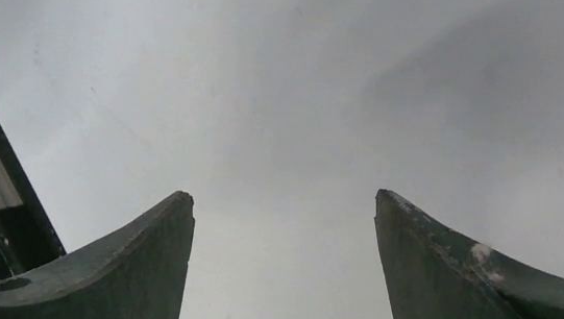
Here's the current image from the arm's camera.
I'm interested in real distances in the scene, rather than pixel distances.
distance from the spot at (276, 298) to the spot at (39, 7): 20.0 cm
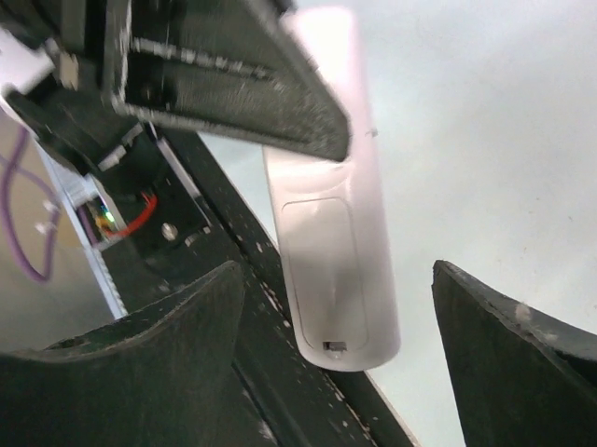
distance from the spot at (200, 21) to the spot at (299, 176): 6.2 cm
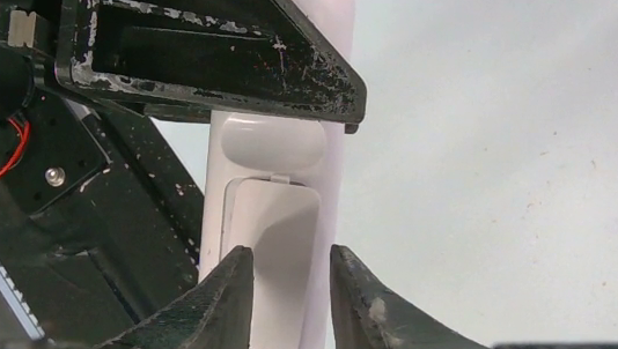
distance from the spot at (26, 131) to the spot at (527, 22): 38.7 cm
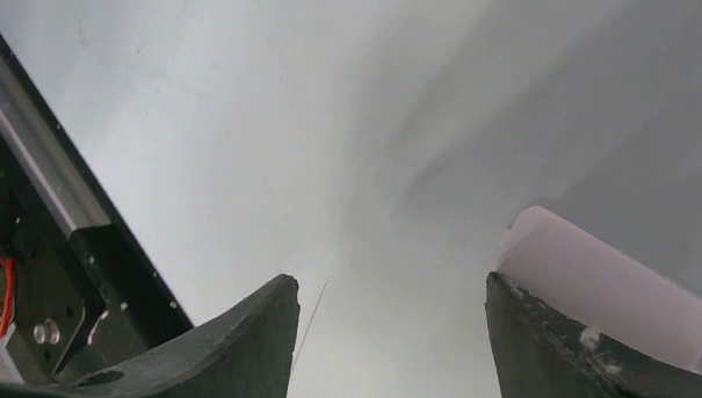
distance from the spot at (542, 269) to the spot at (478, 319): 2.6 cm
